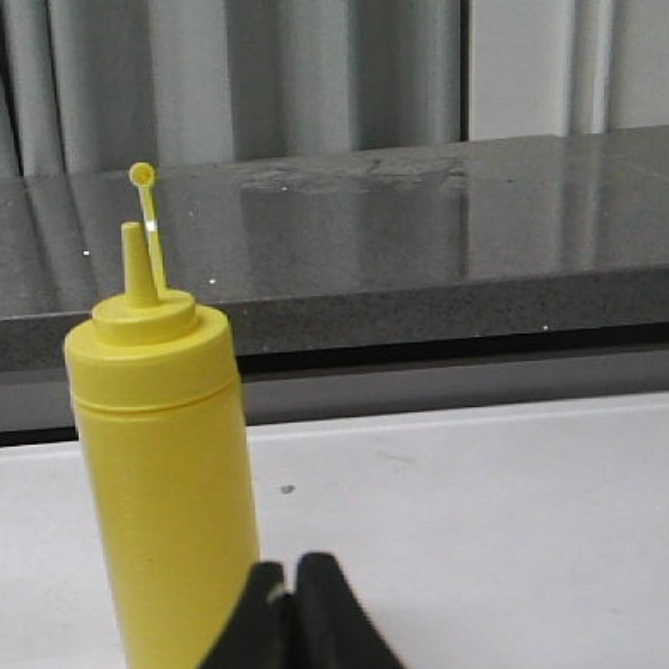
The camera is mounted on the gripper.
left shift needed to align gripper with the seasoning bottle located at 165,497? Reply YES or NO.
YES
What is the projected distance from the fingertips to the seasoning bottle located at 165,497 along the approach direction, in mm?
About 172 mm, forward only.
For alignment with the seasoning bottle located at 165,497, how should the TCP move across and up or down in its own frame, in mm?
Move the gripper 50 mm to the left and 71 mm down.
